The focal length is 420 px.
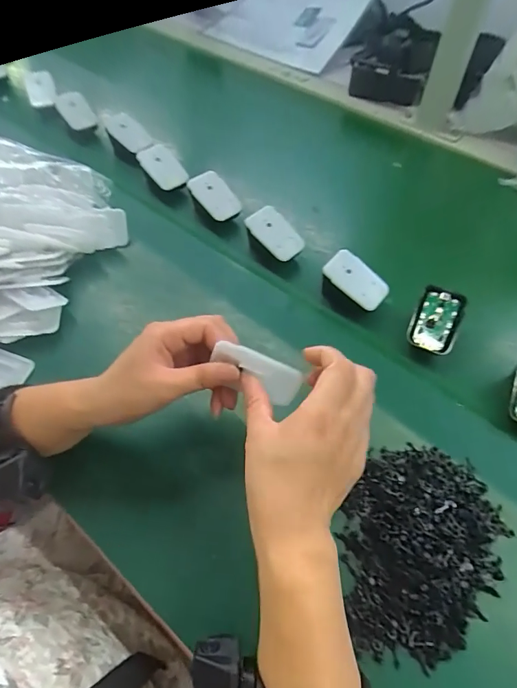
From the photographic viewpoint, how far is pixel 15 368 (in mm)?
401

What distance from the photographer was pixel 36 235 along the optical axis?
432 millimetres

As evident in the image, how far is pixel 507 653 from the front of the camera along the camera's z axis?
291 millimetres

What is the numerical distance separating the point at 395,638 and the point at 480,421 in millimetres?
208

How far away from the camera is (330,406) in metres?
0.26

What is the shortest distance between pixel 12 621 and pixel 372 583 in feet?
0.91

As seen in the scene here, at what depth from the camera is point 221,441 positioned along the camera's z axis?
1.238ft

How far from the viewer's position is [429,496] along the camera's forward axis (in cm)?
33.9

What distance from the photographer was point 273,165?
938 mm

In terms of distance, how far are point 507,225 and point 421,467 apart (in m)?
0.39

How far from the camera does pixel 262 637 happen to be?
22.7 centimetres

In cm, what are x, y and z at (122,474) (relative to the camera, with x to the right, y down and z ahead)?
(-11.7, 11.1, 35.5)

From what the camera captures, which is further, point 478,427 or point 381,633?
point 478,427

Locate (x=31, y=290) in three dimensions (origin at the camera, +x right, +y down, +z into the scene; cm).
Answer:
(-23.2, -5.4, 42.5)

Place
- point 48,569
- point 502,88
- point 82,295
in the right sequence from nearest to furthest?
point 48,569 → point 82,295 → point 502,88

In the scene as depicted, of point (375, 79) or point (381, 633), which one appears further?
point (375, 79)

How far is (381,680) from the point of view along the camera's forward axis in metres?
0.28

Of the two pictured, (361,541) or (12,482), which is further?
(361,541)

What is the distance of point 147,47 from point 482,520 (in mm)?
903

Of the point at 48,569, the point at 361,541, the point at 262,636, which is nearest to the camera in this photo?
the point at 262,636

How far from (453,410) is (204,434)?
0.800 feet

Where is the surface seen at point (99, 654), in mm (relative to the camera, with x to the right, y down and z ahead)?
(-128, 249, 334)

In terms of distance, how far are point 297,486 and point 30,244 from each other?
373 mm
